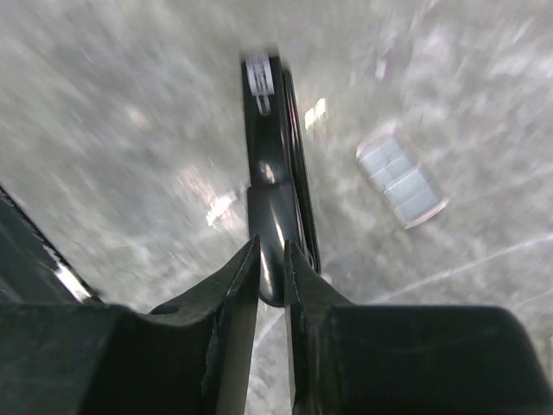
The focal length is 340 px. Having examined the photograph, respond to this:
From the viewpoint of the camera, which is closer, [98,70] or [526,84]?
[526,84]

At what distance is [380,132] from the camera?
223mm

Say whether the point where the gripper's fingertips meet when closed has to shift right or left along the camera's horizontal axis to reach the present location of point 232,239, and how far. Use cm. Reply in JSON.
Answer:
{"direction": "left", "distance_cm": 3.0}

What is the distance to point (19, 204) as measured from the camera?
25.6 centimetres

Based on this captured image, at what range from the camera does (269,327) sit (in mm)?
235

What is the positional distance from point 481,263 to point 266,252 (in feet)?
0.476

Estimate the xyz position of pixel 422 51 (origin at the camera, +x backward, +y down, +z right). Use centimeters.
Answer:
(-21.9, -10.0, 9.1)

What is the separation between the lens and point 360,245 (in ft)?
0.743

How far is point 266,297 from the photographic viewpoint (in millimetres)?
169

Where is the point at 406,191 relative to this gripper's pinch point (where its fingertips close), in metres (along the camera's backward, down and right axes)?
(-0.062, -0.027, 0.082)

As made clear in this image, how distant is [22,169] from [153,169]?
10.6 centimetres

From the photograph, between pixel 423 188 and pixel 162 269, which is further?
pixel 162 269

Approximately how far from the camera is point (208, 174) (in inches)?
9.35

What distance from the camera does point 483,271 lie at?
218mm

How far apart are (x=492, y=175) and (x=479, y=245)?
0.148 feet

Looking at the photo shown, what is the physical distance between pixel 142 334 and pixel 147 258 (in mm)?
224

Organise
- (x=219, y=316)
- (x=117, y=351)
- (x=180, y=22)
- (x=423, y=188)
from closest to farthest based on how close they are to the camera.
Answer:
(x=117, y=351) < (x=219, y=316) < (x=423, y=188) < (x=180, y=22)

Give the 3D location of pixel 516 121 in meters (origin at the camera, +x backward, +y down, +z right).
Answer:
(-0.213, -0.053, 0.148)

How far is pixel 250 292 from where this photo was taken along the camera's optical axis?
111 millimetres

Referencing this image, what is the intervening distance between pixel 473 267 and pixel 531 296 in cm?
4.0

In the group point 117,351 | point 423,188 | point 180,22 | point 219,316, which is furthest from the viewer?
point 180,22

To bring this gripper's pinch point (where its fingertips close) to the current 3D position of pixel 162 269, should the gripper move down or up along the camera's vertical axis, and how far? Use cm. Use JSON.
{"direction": "down", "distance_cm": 2.7}

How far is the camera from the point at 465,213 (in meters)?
0.218

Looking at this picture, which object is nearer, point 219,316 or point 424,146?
point 219,316

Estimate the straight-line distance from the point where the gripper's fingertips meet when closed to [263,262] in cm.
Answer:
2.3

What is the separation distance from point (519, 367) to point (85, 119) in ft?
0.933

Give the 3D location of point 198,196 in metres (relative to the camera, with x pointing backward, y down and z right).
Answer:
(-0.239, -0.006, -0.059)
